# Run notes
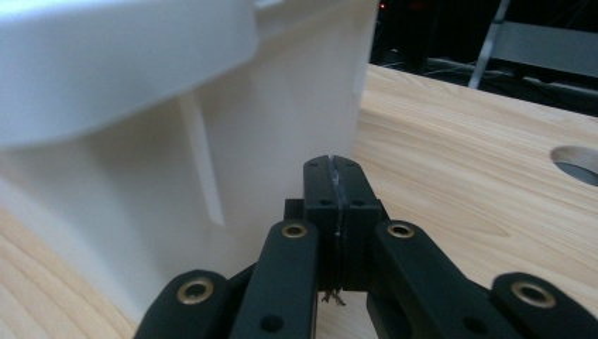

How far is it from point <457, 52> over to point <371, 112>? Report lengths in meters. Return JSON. {"estimate_m": 1.34}
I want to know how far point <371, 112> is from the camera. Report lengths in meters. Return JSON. {"estimate_m": 0.28}
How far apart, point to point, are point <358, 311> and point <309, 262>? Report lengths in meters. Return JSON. {"estimate_m": 0.10}
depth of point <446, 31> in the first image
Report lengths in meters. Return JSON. {"estimate_m": 1.32}
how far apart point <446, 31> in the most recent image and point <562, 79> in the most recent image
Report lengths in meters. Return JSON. {"estimate_m": 0.60}
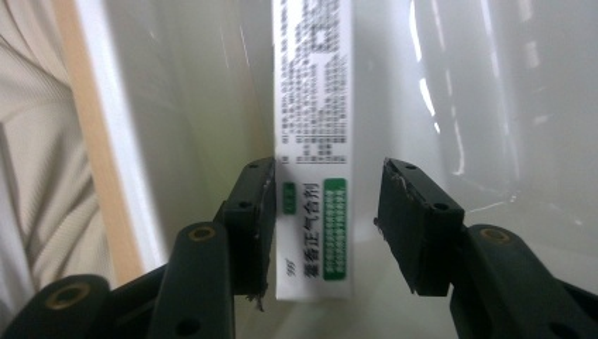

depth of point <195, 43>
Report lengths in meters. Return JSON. {"estimate_m": 0.20}
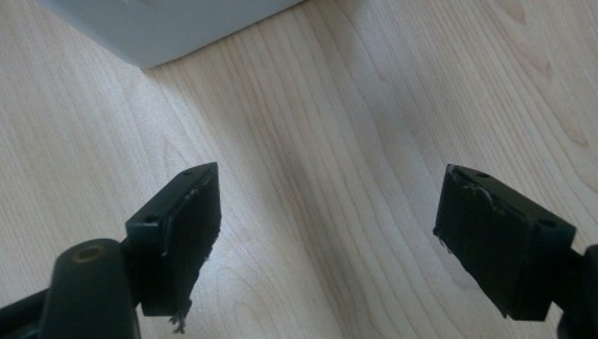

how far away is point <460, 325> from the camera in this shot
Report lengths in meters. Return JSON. {"estimate_m": 0.18}
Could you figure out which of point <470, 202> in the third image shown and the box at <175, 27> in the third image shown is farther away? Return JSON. {"estimate": "box at <175, 27> in the third image shown"}
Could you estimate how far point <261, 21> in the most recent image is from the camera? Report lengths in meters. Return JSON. {"estimate_m": 0.18}
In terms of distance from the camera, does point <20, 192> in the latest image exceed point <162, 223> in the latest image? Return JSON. {"estimate": true}
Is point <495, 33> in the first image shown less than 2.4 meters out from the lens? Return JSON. {"estimate": true}
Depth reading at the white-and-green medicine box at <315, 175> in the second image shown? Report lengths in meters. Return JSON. {"estimate_m": 0.10}
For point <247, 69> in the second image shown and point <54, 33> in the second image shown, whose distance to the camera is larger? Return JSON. {"estimate": "point <54, 33> in the second image shown"}
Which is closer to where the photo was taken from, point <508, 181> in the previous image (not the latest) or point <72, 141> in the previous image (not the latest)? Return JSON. {"estimate": "point <508, 181> in the previous image (not the latest)"}
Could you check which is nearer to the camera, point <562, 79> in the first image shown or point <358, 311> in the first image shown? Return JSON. {"estimate": "point <358, 311> in the first image shown"}
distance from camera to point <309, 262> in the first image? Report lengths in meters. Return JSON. {"estimate_m": 0.06}
